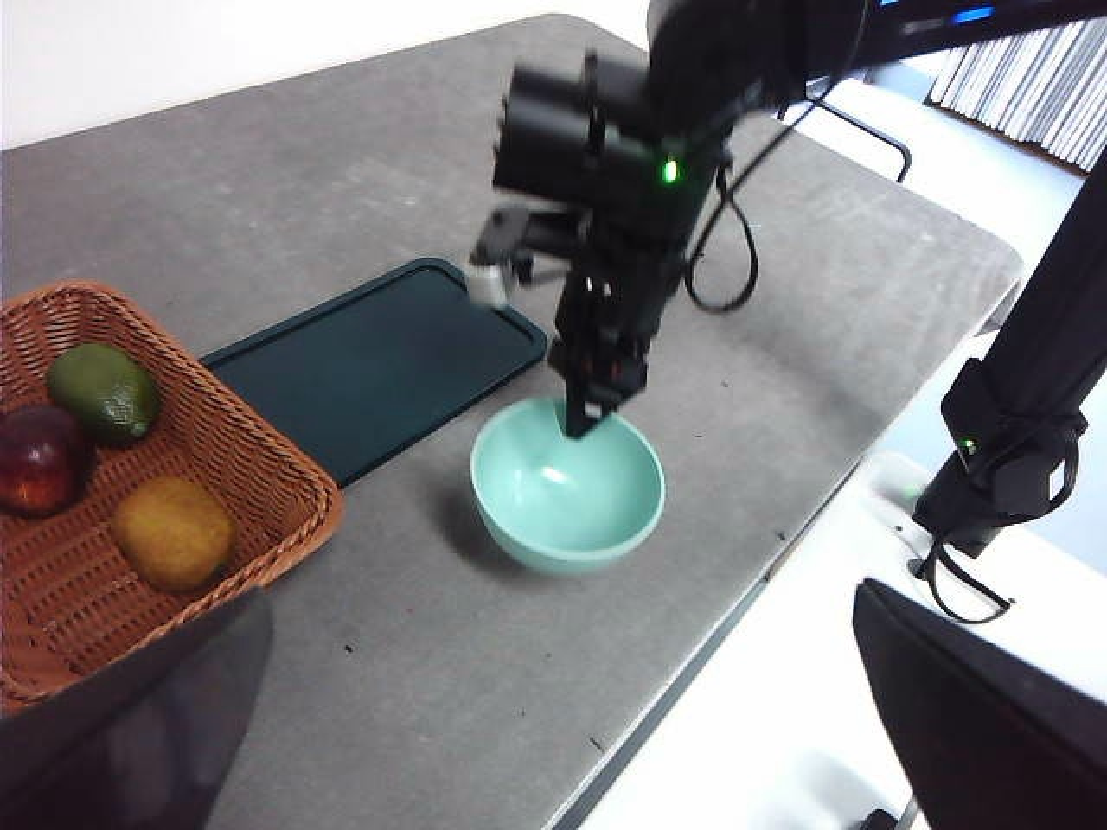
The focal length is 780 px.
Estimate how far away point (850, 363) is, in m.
0.756
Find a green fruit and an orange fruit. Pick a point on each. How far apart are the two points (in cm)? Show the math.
Green fruit: pixel (106, 391), depth ≈ 50.2 cm
Orange fruit: pixel (173, 531), depth ≈ 45.0 cm
Offset in the image plane ≈ 10.7 cm
Depth offset = 50.2 − 45.0 = 5.2 cm
Distance = √(offset in the image plane² + depth offset²) = √(10.7² + 5.2²) = 11.9 cm
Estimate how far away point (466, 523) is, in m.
0.553
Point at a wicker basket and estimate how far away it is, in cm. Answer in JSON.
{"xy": [258, 467], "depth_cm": 50.0}
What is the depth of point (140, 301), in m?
0.648
